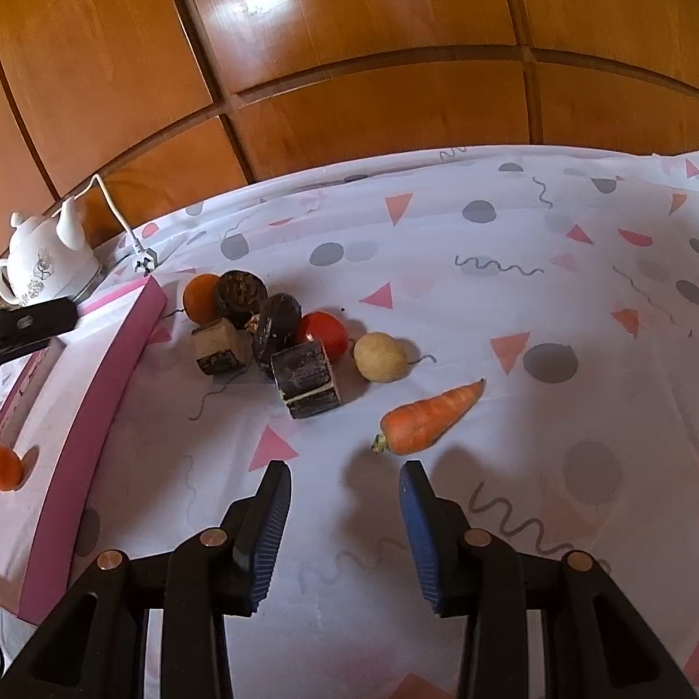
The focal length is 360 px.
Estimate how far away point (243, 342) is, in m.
0.22
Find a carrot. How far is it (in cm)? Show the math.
Pixel: (430, 415)
Edge pixels: (429, 397), (442, 435)
Apparent span = √((442 − 429)² + (435 − 397)²) = 40 px
Real span ≈ 1.8 cm
Distance from the camera = focal length × real span / apparent span = 360 × 1.8 / 40 = 16.2 cm
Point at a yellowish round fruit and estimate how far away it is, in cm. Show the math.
Pixel: (379, 357)
Edge pixels: (354, 357), (408, 357)
Apparent span = 408 − 354 = 54 px
Real span ≈ 2.7 cm
Distance from the camera = focal length × real span / apparent span = 360 × 2.7 / 54 = 18.0 cm
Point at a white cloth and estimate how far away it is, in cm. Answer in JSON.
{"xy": [583, 261], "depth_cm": 21.3}
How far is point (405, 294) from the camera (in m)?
0.23
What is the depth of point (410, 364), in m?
0.19
